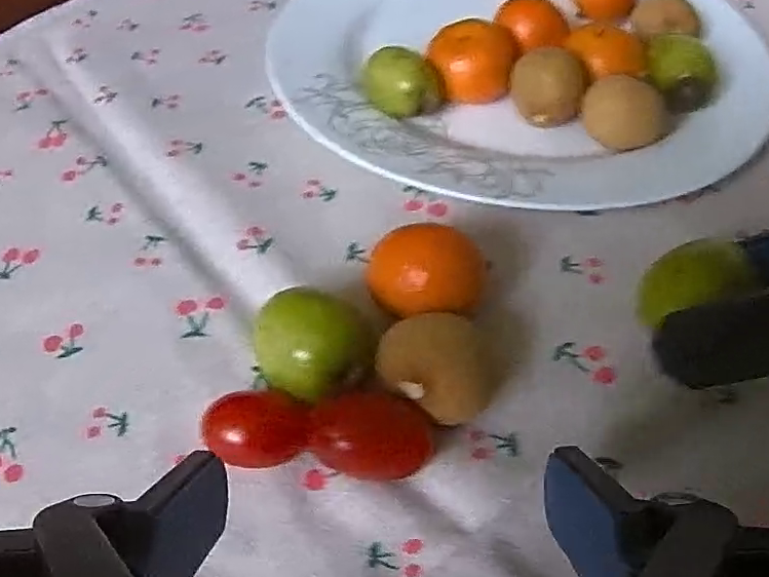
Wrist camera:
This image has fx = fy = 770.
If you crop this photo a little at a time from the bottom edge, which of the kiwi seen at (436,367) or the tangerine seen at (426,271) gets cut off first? the kiwi
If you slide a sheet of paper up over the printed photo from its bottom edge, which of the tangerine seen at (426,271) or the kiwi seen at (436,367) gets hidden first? the kiwi
